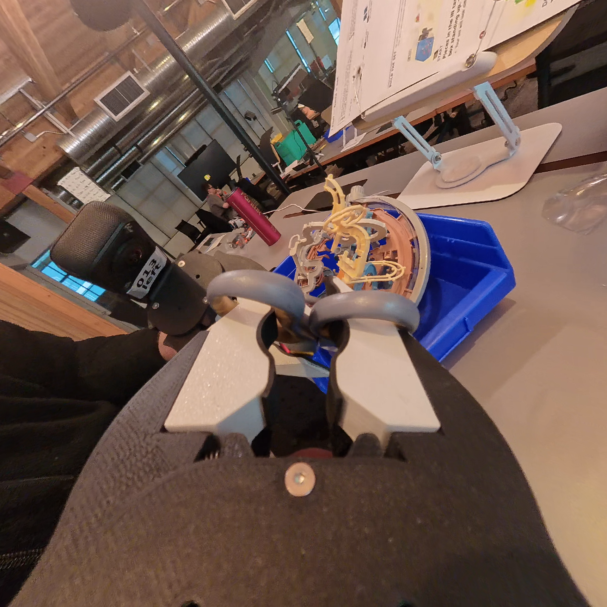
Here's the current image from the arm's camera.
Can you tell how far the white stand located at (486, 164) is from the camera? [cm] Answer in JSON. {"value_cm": 42.4}
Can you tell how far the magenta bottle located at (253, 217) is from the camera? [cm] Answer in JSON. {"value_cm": 81.7}
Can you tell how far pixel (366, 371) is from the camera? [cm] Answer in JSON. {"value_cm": 7.7}
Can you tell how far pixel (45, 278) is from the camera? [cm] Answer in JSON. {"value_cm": 496.2}
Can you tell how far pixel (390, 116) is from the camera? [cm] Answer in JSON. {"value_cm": 42.0}
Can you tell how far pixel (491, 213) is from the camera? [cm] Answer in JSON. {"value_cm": 36.3}
